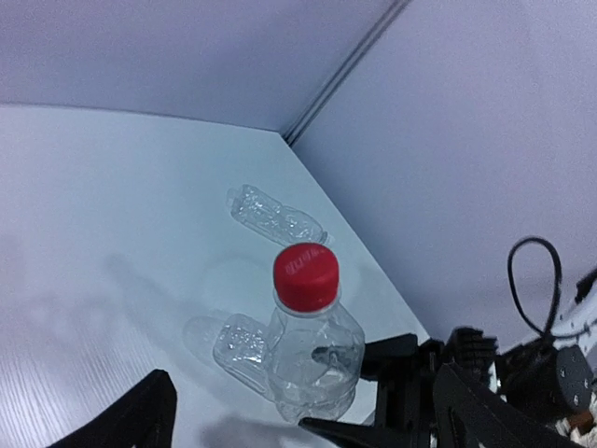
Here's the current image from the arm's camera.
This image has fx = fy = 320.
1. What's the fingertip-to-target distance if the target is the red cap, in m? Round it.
0.06m
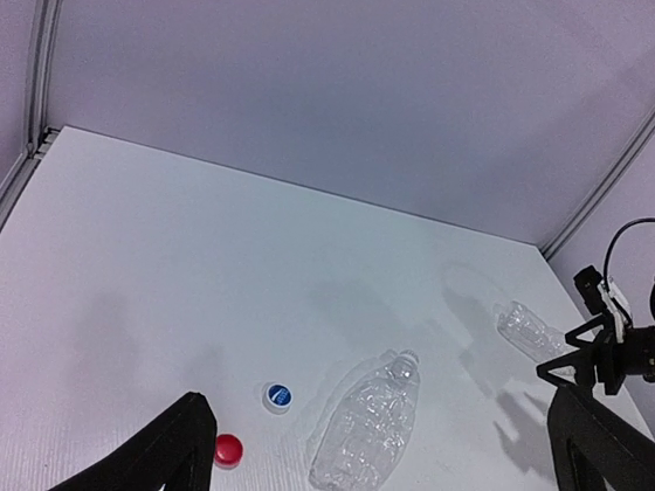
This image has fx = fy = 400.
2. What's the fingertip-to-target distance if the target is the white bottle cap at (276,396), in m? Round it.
0.35m
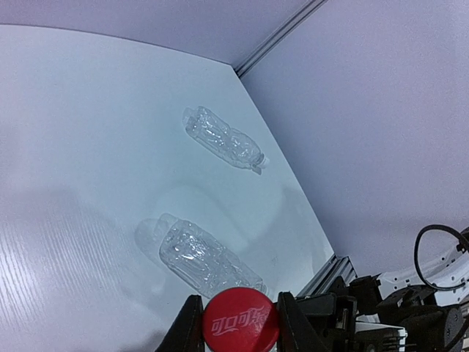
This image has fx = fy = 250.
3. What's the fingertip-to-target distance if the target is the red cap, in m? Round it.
0.01m
